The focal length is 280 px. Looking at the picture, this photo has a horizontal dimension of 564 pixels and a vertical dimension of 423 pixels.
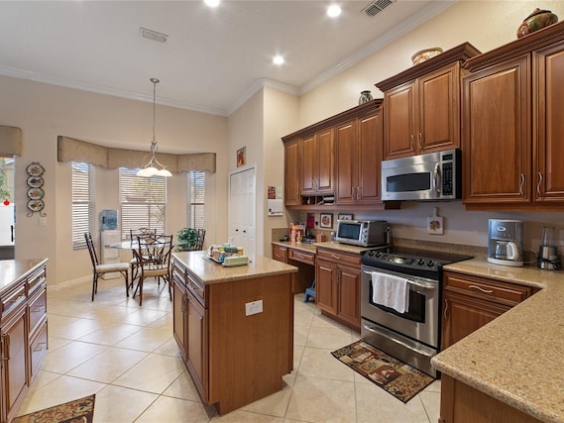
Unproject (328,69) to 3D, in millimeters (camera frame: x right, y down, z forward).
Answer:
(688, -2084, 4073)

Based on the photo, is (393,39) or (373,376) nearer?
(373,376)

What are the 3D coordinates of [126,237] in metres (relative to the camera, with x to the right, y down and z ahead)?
(-3.14, 0.52, 5.68)

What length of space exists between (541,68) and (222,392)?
3.09 meters

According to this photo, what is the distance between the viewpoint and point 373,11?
9.46 feet

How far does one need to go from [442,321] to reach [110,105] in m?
5.64

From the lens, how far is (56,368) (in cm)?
239

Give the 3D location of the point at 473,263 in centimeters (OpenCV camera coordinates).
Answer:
(159, 43, 228)

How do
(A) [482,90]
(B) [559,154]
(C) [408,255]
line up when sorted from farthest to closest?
1. (C) [408,255]
2. (A) [482,90]
3. (B) [559,154]

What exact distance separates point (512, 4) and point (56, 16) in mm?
4430

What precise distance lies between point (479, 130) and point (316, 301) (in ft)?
8.09

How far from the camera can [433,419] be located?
1.75 meters

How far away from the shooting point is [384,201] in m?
2.99

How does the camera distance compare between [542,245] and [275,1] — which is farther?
[275,1]

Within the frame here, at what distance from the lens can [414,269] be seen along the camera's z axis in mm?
2331

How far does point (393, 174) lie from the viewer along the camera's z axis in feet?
9.18

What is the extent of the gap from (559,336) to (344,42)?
3.55m

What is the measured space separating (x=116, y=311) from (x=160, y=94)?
3.64 m

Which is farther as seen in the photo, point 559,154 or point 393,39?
point 393,39

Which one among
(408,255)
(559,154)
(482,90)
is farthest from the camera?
(408,255)

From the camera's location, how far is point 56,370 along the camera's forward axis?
7.71 ft

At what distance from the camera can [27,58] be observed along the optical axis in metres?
3.87

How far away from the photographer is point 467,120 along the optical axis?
7.43 ft
